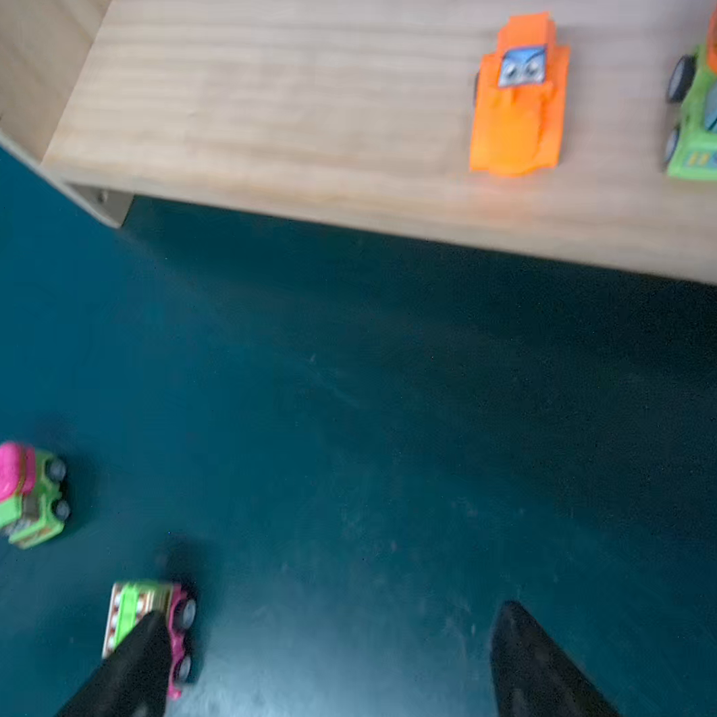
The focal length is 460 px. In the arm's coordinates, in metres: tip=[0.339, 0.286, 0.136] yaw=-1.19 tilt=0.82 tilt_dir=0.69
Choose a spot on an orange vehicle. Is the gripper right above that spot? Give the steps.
Orange vehicle: at (520, 94)
Going straight down, the gripper lands at: (398, 572)
Gap right in the image: about 0.061 m
Gap up in the image: about 0.147 m
Image right, in the arm's axes = (cos(yaw), sin(yaw)) = (cos(-1.19), sin(-1.19)) = (0.372, -0.928)
Image up, in the arm's axes = (-sin(yaw), cos(yaw)) = (0.928, 0.372)
Move = gap right * image right + gap up * image up = 0.061 * (0.372, -0.928) + 0.147 * (0.928, 0.372) = (0.159, -0.002) m
Target = tip + move = (0.339, 0.286) + (0.159, -0.002) = (0.498, 0.284) m
Length of the move = sqrt(0.159^2 + (-0.002)^2) = 0.159 m
Lined up (within 0.02 m)? 0.159 >= 0.02, so no
